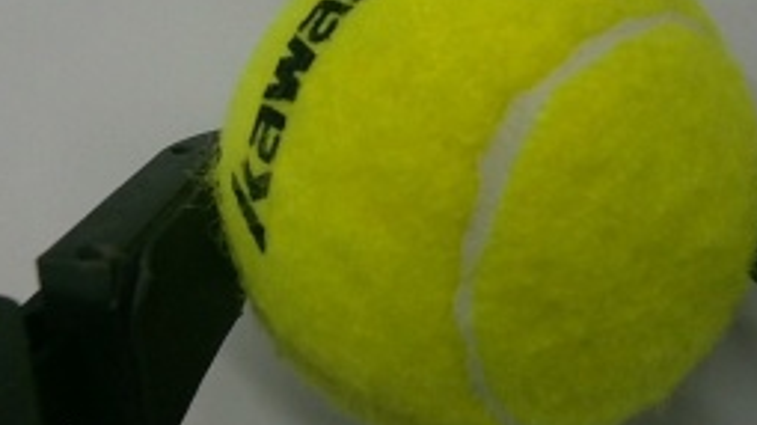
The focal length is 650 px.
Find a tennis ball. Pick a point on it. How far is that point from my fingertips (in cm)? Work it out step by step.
Where the fingertips would meet: pixel (498, 161), depth: about 11.2 cm
Tennis ball: pixel (494, 200), depth: about 4.8 cm
Forward = object depth - fingertip depth = 4.8 - 11.2 = -6.4 cm
Right of the fingertips: about -0.5 cm
Down from the fingertips: about -0.1 cm
Total distance = sqrt(forward^2 + right^2 + down^2) = sqrt((-6.4)^2 + (-0.5)^2 + (-0.1)^2) = 6.4 cm
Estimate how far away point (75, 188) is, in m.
0.125
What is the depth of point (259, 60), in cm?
5.9
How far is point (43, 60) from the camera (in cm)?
13.5
